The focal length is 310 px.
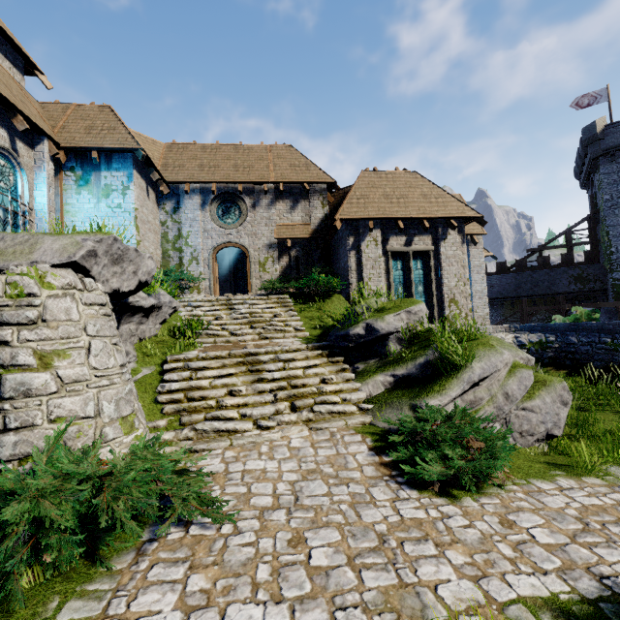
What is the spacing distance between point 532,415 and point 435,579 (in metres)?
5.71

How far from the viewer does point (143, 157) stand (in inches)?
496

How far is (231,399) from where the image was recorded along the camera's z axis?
7.10 metres

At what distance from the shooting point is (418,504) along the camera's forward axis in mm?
4484

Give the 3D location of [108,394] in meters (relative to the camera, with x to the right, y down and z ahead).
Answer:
(-3.06, 1.28, 4.69)

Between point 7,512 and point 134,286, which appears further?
point 134,286

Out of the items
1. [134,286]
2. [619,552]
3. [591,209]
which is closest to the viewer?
[619,552]

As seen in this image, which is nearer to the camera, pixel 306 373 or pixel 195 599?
pixel 195 599

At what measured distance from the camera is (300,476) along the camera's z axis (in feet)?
17.0

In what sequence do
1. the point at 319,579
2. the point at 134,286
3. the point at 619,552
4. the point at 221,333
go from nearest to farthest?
the point at 319,579, the point at 619,552, the point at 134,286, the point at 221,333

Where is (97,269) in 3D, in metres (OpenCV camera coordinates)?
(-3.74, -0.71, 5.45)

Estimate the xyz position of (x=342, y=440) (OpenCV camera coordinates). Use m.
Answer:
(0.66, 2.65, 6.30)

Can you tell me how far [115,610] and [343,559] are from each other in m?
2.20

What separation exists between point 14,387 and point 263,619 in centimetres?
417

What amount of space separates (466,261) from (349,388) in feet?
34.6

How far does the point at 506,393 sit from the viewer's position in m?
6.96

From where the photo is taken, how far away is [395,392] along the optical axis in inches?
297

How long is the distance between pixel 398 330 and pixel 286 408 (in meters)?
3.75

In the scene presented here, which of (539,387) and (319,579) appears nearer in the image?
(319,579)

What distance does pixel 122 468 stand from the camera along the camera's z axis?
370 cm

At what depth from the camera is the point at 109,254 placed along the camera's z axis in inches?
227

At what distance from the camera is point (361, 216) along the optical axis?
13.8 meters

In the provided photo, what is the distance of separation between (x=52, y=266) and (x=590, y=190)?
47884mm
